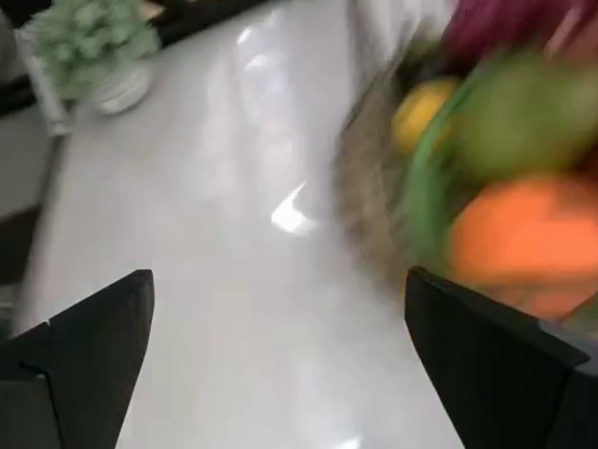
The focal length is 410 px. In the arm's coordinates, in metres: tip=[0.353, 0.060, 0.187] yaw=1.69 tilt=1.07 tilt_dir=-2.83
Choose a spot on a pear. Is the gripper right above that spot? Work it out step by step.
Pear: pixel (541, 110)
Spot straight below the gripper: (365, 433)
Gap right in the image ≈ 0.121 m
Gap up in the image ≈ 0.116 m
Image right, in the arm's axes = (cos(yaw), sin(yaw)) = (cos(1.69), sin(1.69)) = (-0.119, 0.993)
Image up, in the arm's axes = (-sin(yaw), cos(yaw)) = (-0.993, -0.119)
Move = gap right × image right + gap up × image up = 0.121 × (-0.119, 0.993) + 0.116 × (-0.993, -0.119) = (-0.130, 0.106) m
Goal = tip + move = (0.353, 0.060) + (-0.130, 0.106) = (0.223, 0.166) m
Distance to move = √((-0.130)² + 0.106²) = 0.168 m
Lined up (within 0.02 m)? 0.168 ≥ 0.02, so no
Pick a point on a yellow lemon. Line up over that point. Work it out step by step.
Yellow lemon: pixel (421, 105)
Spot straight below the gripper: (365, 433)
Gap right in the image ≈ 0.081 m
Gap up in the image ≈ 0.189 m
Image right, in the arm's axes = (cos(yaw), sin(yaw)) = (cos(1.69), sin(1.69)) = (-0.119, 0.993)
Image up, in the arm's axes = (-sin(yaw), cos(yaw)) = (-0.993, -0.119)
Move = gap right × image right + gap up × image up = 0.081 × (-0.119, 0.993) + 0.189 × (-0.993, -0.119) = (-0.197, 0.058) m
Goal = tip + move = (0.353, 0.060) + (-0.197, 0.058) = (0.156, 0.118) m
Distance to move = √((-0.197)² + 0.058²) = 0.205 m
Lined up to begin with (within 0.02 m)? 0.205 ≥ 0.02, so no
